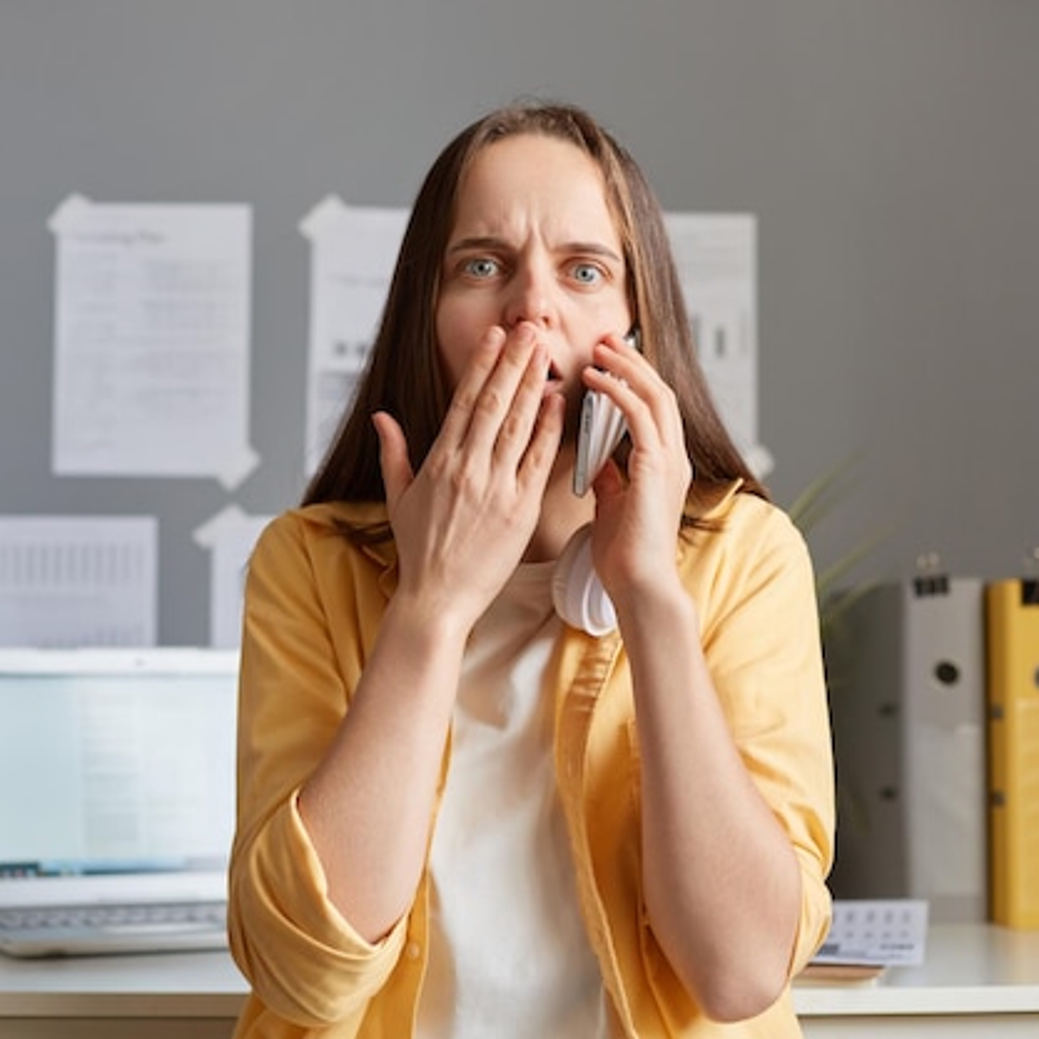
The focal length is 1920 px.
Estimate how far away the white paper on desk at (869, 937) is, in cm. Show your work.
Edge pixels: (811, 959), (923, 959)
True size ≈ 9.7 cm
Size in pixels = 923 − 811 = 112 px
Distance from the camera = focal length × true size ÷ size in pixels = 1920 × 9.7 ÷ 112 = 166.3 cm
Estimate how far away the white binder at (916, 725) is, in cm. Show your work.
Edge pixels: (938, 574), (936, 916)
True size ≈ 33.6 cm
Size in pixels = √((938 − 936)² + (916 − 574)²) = 342 px
Distance from the camera = focal length × true size ÷ size in pixels = 1920 × 33.6 ÷ 342 = 188.6 cm
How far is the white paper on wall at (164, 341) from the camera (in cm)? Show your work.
Edge pixels: (151, 203), (151, 476)
True size ≈ 31.0 cm
Size in pixels = 476 − 203 = 273 px
Distance from the camera = focal length × true size ÷ size in pixels = 1920 × 31.0 ÷ 273 = 218.0 cm
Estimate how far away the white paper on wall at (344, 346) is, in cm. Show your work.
Edge pixels: (376, 208), (306, 476)
True size ≈ 31.4 cm
Size in pixels = √((376 − 306)² + (476 − 208)²) = 277 px
Distance from the camera = focal length × true size ÷ size in pixels = 1920 × 31.4 ÷ 277 = 217.6 cm
